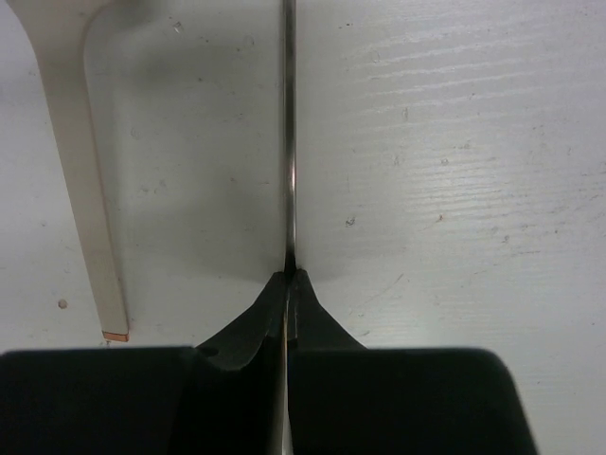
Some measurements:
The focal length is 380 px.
- Need depth of pixel column 490, row 95 from the camera. Answer in m.
- 0.114 metres
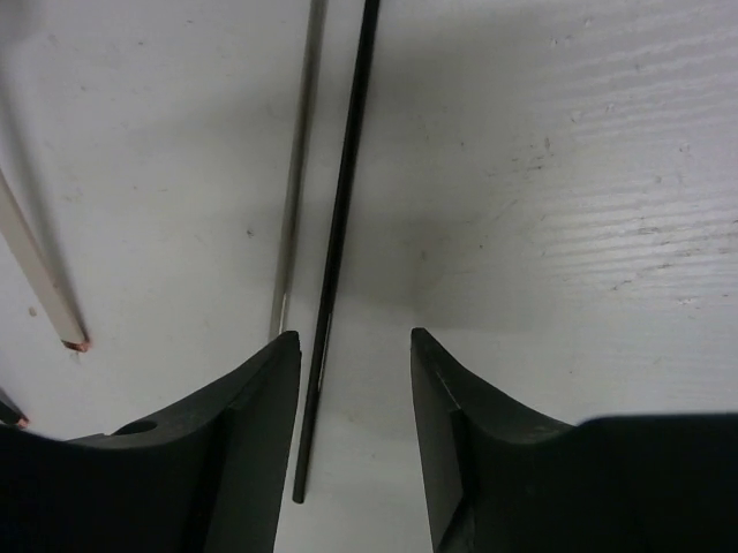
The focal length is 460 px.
- Need depth of pixel column 548, row 126 from the camera. Answer in m.
- 0.117 metres
